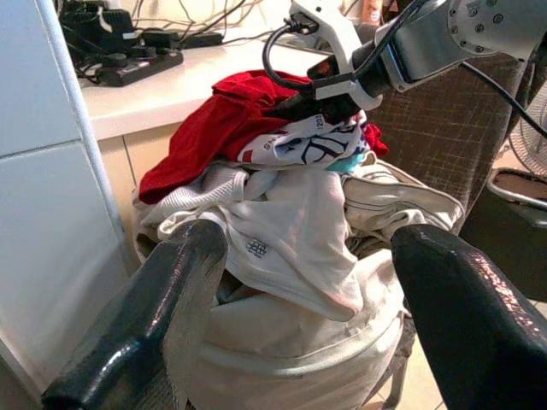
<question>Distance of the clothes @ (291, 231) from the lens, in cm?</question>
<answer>27.7</answer>
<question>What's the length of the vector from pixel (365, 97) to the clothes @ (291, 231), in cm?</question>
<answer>13.6</answer>
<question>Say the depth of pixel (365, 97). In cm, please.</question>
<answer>30.6</answer>
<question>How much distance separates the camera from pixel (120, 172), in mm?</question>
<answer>564</answer>
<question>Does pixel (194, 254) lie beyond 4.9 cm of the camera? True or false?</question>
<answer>true</answer>
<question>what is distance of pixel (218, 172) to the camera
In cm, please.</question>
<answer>32.8</answer>
